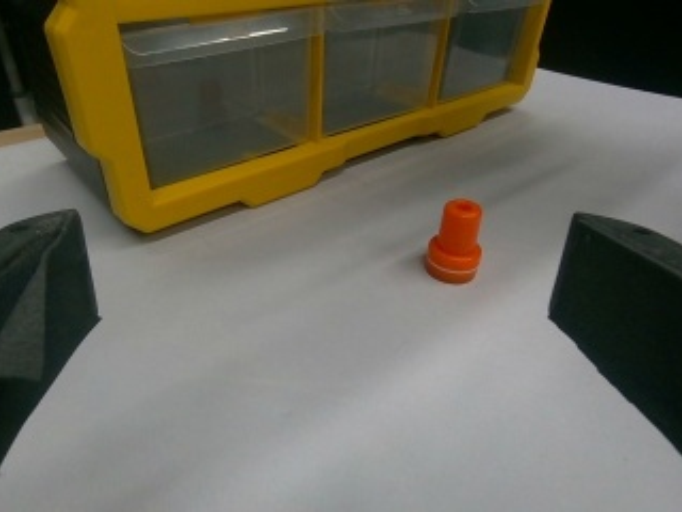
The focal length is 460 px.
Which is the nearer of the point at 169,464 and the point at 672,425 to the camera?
the point at 672,425

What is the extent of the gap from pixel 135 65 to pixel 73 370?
0.135m

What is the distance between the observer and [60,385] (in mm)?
168

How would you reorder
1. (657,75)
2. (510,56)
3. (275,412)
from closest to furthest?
1. (275,412)
2. (510,56)
3. (657,75)

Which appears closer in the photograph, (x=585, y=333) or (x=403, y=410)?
(x=585, y=333)

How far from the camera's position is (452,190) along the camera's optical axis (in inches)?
12.63

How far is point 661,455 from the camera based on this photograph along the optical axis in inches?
6.58

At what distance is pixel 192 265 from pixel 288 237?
5.6 centimetres

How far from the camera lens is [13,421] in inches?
2.44

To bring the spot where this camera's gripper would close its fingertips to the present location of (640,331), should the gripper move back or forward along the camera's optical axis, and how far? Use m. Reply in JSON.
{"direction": "back", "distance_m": 0.030}

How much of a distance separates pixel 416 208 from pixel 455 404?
14.8cm

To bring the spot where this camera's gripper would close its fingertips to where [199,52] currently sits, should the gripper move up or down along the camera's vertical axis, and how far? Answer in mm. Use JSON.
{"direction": "up", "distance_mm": 93}

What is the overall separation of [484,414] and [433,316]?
53mm

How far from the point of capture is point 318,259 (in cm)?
24.7

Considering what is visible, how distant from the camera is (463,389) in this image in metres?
0.184

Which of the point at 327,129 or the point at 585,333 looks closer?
the point at 585,333

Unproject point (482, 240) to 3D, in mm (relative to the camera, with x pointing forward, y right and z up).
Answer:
(273, 81, 9)

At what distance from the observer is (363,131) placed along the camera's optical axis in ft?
1.087

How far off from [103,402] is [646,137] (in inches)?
18.24

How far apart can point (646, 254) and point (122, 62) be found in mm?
203

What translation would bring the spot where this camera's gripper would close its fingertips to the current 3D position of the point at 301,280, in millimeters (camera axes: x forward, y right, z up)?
(124, -15, -17)

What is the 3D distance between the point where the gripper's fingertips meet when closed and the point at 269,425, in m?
0.088

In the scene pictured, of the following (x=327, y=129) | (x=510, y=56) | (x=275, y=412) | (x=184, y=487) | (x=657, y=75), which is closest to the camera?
(x=184, y=487)

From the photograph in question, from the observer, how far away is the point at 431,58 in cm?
35.2

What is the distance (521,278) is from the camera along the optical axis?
0.805 feet

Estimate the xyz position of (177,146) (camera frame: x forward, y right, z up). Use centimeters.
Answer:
(24.1, -8.7, 5.9)

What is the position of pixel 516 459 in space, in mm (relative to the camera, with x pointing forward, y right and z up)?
(161, 59, -69)
